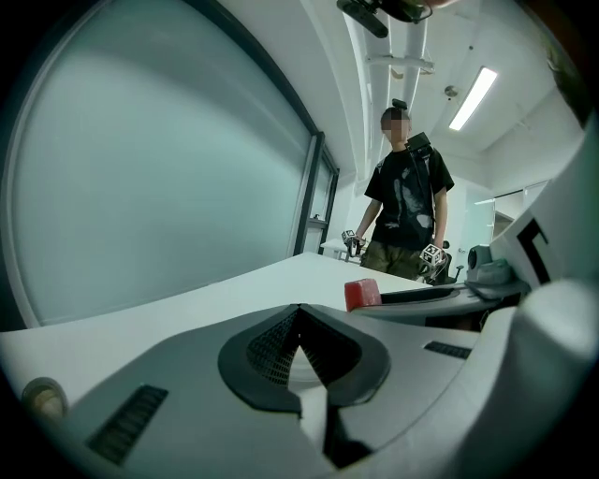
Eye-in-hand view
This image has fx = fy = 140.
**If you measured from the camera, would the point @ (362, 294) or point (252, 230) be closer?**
The point @ (362, 294) is in front.

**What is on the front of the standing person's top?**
It has a pale grey printed graphic on the front.

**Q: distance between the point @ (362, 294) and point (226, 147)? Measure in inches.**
About 28.8 inches apart.

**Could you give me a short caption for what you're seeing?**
A person in a black T-shirt stands at a white table, seen past a gripper through a fisheye lens.

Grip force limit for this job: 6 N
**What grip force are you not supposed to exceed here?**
I shouldn't exceed a grip force of 6 N.

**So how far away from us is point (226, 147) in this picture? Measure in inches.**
Estimated at 21.0 inches.

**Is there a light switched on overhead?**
Yes, a bright rectangular light is glowing on the ceiling.

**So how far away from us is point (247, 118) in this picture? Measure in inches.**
Roughly 22.3 inches.

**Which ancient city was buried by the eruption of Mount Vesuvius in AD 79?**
Pompeii was buried by that eruption, along with nearby towns such as Herculaneum.

